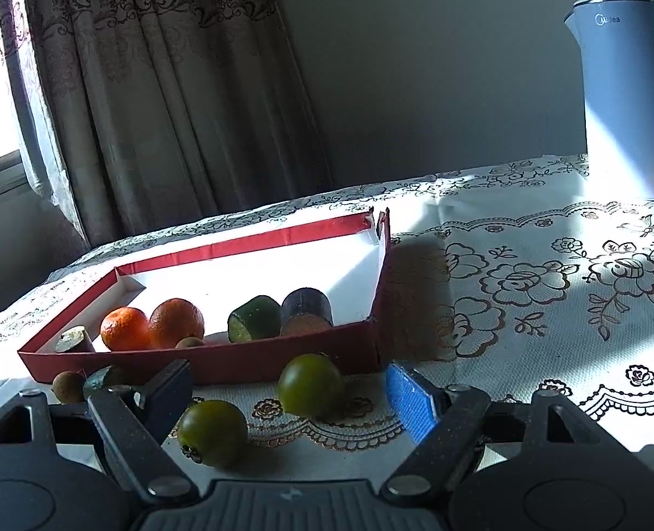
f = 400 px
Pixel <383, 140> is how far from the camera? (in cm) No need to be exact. Roughly 127 cm.
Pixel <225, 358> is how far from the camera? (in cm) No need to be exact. Roughly 24 cm.
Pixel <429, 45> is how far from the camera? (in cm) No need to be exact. Roughly 107 cm.
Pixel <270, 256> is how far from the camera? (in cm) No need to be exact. Roughly 41 cm.
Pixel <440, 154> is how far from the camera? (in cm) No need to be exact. Roughly 119 cm.
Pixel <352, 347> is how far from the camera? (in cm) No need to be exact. Roughly 23 cm.
